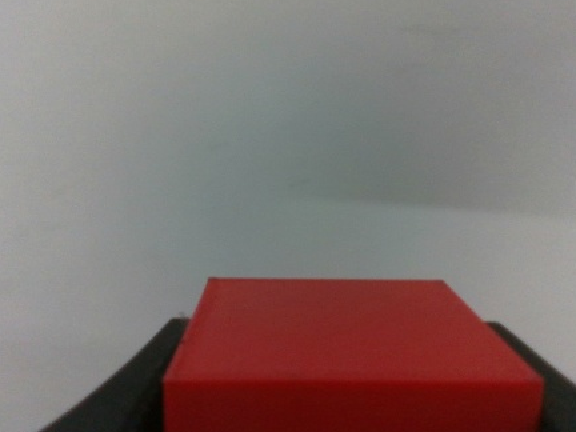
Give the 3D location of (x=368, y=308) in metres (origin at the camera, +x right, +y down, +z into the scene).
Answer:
(0.016, 0.018, 0.119)

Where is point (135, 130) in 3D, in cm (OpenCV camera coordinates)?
(-5.1, -2.9, 20.4)

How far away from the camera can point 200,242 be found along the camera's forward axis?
0.207 metres

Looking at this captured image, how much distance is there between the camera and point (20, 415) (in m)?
0.212

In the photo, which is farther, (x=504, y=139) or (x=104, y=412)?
(x=504, y=139)

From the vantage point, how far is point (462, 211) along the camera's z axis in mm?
207

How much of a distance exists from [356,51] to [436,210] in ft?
0.199

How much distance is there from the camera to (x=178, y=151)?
20.5 cm

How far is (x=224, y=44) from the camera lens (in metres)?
0.203

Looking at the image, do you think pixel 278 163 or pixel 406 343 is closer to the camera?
pixel 406 343

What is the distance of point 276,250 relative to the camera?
0.207 m

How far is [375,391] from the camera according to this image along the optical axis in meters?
0.085

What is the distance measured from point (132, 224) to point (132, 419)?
13.1cm

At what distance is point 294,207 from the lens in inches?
8.13

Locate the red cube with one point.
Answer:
[351,364]

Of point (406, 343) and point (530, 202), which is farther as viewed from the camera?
point (530, 202)

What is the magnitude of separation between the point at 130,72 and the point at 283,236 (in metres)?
0.075

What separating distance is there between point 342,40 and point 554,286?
0.111m
